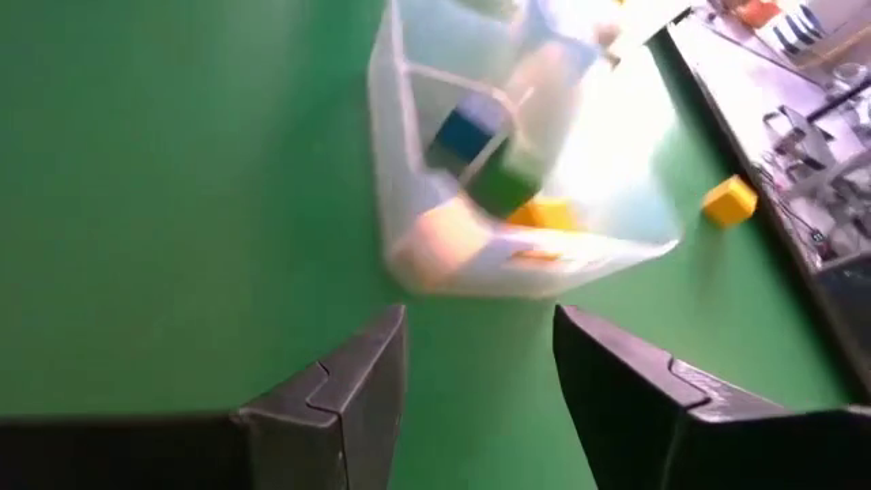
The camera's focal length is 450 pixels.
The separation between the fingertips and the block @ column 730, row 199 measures 0.389 m.
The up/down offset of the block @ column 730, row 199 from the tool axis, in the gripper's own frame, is 0.045 m down.
